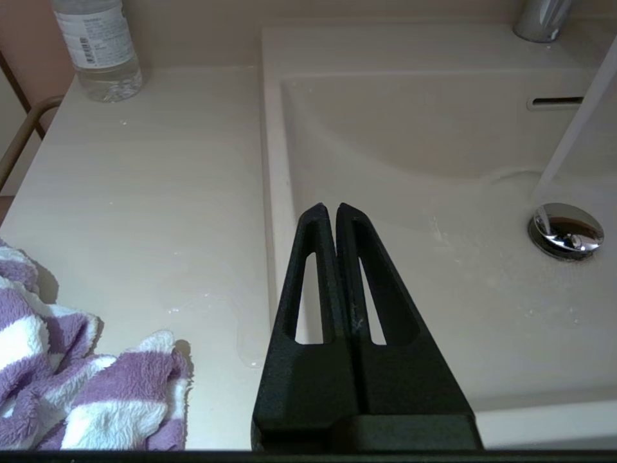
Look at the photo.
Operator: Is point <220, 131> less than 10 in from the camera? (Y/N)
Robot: N
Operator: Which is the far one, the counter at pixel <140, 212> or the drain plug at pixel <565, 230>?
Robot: drain plug
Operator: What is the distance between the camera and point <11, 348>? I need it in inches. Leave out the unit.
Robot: 8.4
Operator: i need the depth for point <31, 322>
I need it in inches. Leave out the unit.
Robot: 8.8
